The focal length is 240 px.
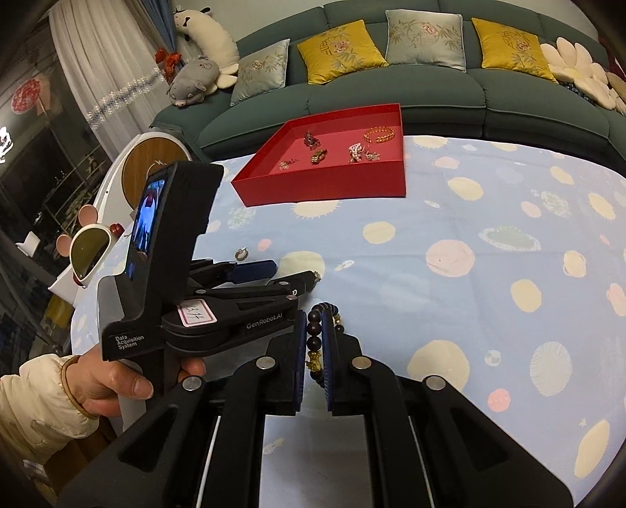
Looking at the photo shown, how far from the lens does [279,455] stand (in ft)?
0.429

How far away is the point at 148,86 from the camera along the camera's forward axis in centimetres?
105.2

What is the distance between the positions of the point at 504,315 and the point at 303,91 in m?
1.142

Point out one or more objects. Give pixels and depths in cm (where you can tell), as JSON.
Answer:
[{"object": "mirror", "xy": [88, 246]}, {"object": "green sofa", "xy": [391, 94], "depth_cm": 69.3}, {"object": "dark bead bracelet", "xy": [315, 336]}, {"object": "round wooden-topped stand", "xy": [142, 163], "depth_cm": 92.2}]

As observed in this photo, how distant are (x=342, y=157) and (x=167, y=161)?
1123 mm

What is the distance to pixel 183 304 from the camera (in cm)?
10.9

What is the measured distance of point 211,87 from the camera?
1129mm

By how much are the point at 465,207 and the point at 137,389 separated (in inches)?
12.62

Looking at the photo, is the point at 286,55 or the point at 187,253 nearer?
the point at 187,253

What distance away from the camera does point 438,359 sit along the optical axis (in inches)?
5.76

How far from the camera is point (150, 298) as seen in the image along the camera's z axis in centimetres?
9.1

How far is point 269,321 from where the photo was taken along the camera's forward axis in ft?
0.442

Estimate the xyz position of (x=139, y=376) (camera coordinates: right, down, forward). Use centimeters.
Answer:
(-8.9, 6.3, 8.7)

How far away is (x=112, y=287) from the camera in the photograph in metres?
0.114

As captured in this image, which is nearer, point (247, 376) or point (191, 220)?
point (247, 376)

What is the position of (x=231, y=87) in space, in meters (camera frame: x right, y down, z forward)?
(-0.538, -1.088, 1.240)

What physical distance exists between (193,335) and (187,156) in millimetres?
1397
